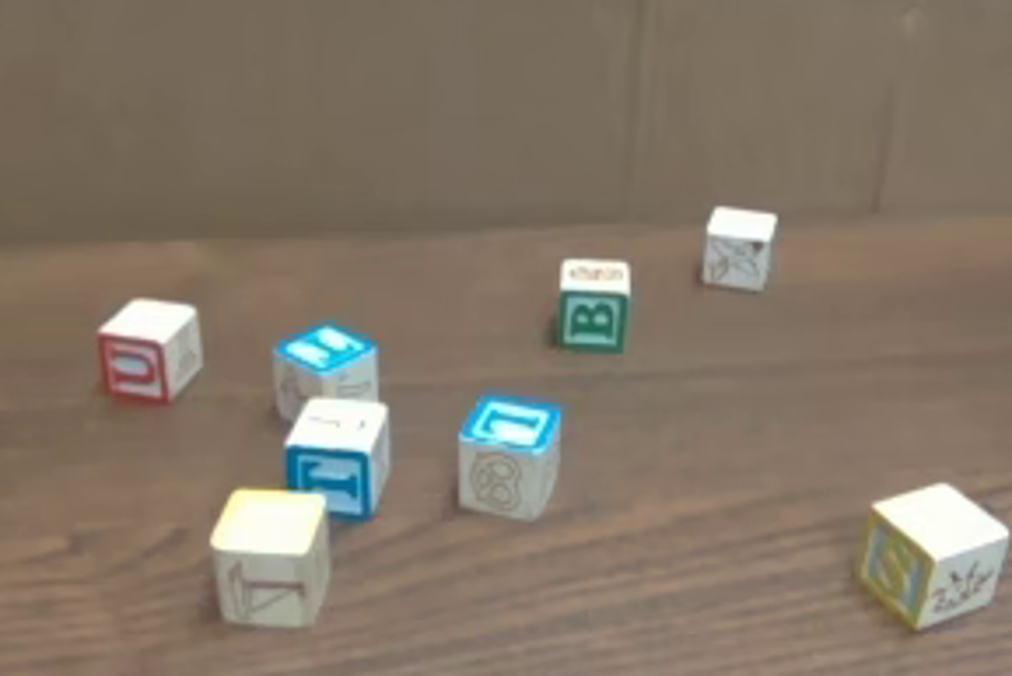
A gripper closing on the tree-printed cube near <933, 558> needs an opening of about 47 mm.
